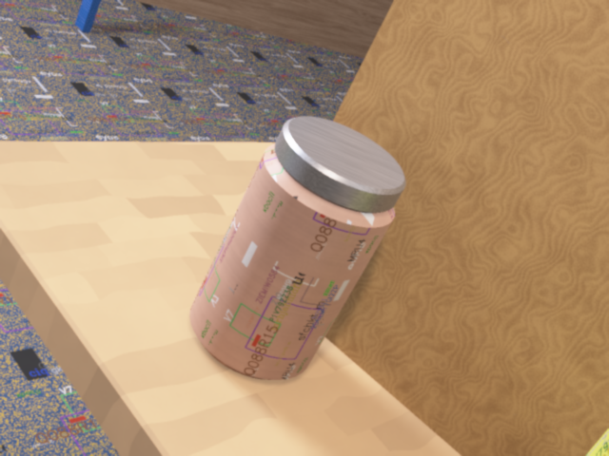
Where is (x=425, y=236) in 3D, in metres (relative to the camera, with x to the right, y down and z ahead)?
(0.068, 0.005, 0.496)

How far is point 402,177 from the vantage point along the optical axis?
1.491 feet

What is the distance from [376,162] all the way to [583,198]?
0.346 ft

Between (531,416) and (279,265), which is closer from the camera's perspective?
(279,265)

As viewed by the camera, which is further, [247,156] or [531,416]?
[247,156]

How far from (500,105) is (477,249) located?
79 millimetres

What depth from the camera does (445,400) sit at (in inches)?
19.99

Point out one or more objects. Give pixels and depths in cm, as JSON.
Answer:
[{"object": "jar", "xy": [296, 248], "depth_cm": 43.7}]

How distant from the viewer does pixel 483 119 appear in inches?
18.28

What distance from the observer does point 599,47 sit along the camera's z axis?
425 millimetres

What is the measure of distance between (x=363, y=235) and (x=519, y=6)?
0.458 ft

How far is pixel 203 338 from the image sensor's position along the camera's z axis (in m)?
0.480

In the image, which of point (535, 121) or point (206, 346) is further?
point (206, 346)

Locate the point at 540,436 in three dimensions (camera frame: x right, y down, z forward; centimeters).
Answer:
(12.8, 11.3, 47.8)

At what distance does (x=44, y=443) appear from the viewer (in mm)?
1461

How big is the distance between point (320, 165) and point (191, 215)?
0.197m

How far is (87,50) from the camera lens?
2.820 m

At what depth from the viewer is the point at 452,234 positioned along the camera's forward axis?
48.6 cm
